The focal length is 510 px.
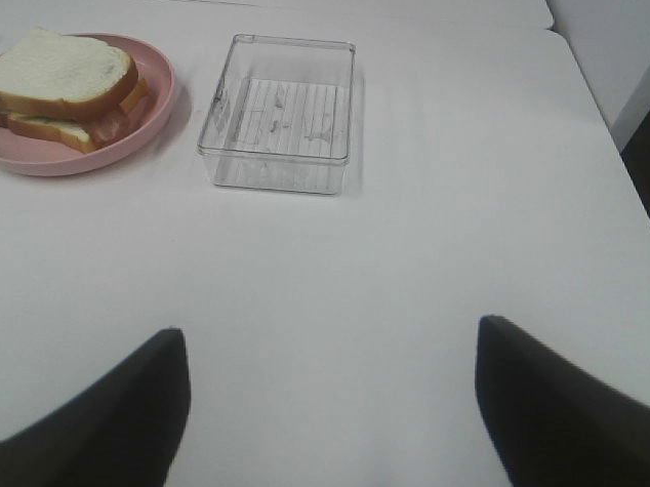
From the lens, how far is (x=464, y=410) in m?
0.36

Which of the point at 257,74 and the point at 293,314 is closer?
the point at 293,314

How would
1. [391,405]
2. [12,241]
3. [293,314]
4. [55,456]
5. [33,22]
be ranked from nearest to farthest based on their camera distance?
[55,456]
[391,405]
[293,314]
[12,241]
[33,22]

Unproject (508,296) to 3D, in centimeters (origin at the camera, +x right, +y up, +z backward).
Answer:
(14.8, -4.3, -41.8)

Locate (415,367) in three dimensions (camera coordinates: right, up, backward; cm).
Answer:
(6.6, -9.0, -37.5)

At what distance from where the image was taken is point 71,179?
473 mm

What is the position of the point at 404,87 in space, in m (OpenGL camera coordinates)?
(0.092, 0.180, -0.586)

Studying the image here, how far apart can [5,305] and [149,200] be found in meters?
0.14

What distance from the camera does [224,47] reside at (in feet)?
2.02

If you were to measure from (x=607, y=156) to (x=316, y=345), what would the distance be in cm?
36.9

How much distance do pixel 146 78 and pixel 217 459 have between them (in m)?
0.41

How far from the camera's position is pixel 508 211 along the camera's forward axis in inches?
18.70

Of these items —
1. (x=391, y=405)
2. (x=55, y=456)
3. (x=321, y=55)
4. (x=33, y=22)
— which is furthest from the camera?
(x=33, y=22)

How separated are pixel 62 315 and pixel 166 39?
38.0 centimetres

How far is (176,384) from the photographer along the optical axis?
0.361 ft

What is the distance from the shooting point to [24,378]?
35.9cm

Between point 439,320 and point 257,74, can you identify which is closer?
point 439,320

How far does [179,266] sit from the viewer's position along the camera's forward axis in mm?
421

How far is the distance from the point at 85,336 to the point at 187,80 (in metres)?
0.32

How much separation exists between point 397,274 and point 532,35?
438 mm

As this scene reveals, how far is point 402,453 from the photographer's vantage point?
0.34 metres

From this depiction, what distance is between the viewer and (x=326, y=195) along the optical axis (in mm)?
477
